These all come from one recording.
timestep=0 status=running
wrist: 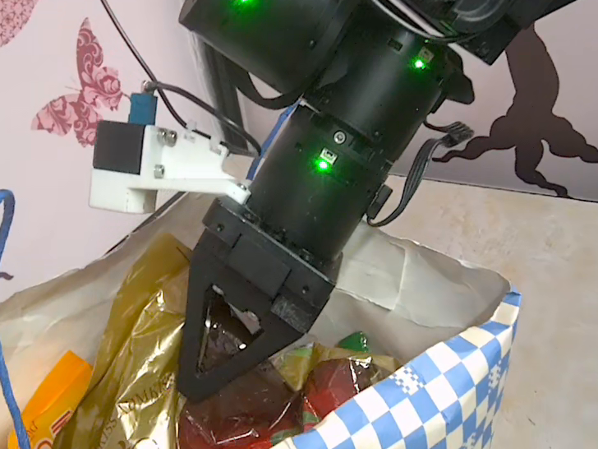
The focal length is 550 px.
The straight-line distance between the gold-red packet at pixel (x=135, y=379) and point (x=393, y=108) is 19cm.
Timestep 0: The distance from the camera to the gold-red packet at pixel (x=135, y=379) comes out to 30cm.
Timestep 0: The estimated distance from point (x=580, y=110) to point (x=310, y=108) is 61cm.
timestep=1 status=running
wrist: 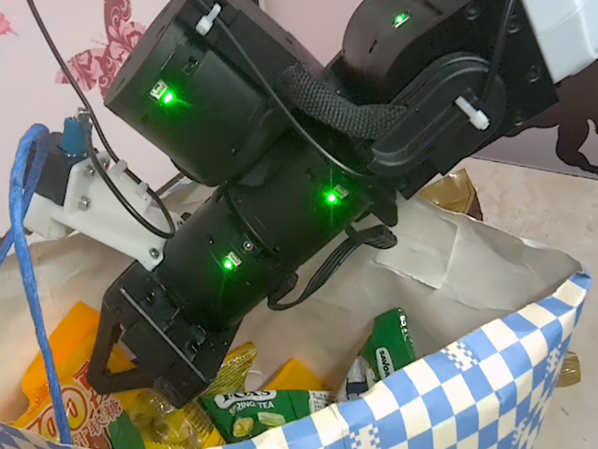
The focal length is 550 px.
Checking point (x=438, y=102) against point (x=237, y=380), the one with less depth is point (x=438, y=102).
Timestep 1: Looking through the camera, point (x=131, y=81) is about 21cm away.
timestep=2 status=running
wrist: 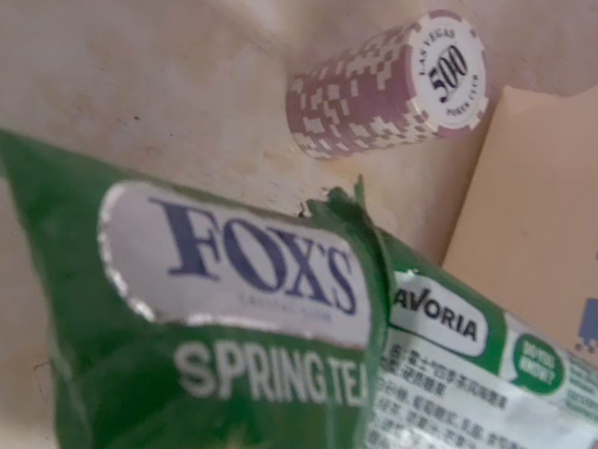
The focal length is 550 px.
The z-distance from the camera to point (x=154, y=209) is 6cm.
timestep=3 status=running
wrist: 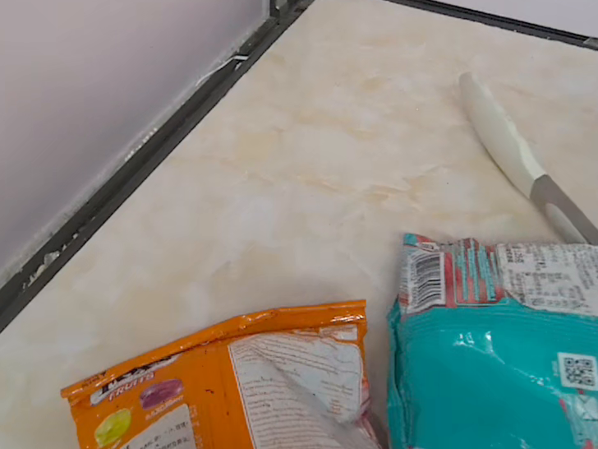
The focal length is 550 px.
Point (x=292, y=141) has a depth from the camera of 36cm.
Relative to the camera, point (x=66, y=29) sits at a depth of 32cm.
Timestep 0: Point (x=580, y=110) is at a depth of 76cm.
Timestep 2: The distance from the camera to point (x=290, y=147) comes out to 23cm.
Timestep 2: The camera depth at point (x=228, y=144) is 22cm.
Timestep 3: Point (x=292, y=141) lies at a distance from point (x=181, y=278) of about 12cm.
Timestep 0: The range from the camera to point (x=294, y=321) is 26cm.
